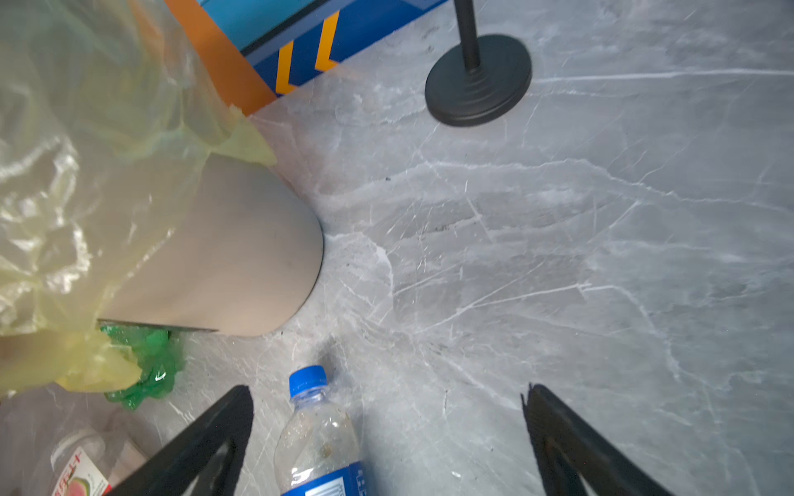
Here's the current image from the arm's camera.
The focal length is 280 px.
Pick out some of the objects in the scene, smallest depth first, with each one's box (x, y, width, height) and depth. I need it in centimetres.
1. clear plastic bottle: [274, 365, 92, 131]; 19.1 cm
2. beige trash bin: [102, 156, 221, 180]; 22.0 cm
3. clear plastic bottle: [50, 428, 96, 68]; 28.1 cm
4. black stand: [425, 0, 106, 126]; 29.6 cm
5. green plastic bag: [101, 324, 83, 86]; 32.3 cm

